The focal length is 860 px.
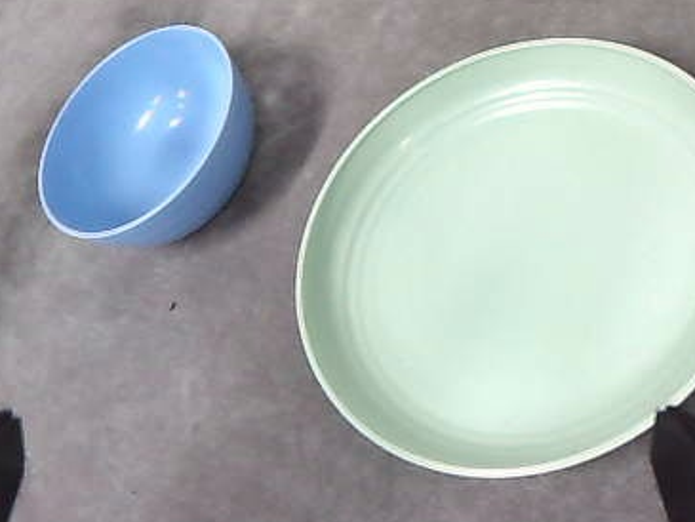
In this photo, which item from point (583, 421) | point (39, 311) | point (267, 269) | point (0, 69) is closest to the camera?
point (583, 421)

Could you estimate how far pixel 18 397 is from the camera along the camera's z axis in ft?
1.646

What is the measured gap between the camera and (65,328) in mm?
506

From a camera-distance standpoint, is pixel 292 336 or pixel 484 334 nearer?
pixel 484 334

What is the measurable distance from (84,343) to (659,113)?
1.083 feet

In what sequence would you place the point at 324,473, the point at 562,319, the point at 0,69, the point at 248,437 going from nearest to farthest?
the point at 562,319
the point at 324,473
the point at 248,437
the point at 0,69

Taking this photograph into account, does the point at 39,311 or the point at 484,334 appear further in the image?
the point at 39,311

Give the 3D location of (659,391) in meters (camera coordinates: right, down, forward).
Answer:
(0.112, 0.047, 0.312)

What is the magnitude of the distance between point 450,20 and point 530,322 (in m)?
0.186

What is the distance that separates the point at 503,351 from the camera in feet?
1.175

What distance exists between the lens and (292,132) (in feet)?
1.583

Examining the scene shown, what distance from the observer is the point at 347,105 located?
46.9 centimetres

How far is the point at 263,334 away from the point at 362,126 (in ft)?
0.402

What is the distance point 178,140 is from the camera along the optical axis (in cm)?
51.5

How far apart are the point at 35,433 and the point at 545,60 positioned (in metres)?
0.337

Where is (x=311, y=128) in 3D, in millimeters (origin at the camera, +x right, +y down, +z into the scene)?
(-20, -74, 475)

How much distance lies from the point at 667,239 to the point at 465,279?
8.5 cm

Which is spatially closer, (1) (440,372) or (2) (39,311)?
(1) (440,372)

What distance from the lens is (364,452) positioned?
0.378 m

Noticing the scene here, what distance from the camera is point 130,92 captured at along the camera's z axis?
0.514 meters

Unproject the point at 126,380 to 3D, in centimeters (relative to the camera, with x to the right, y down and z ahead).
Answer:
(-11.9, 6.4, 46.5)

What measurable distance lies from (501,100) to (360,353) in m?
0.135

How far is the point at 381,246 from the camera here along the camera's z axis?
0.406 meters
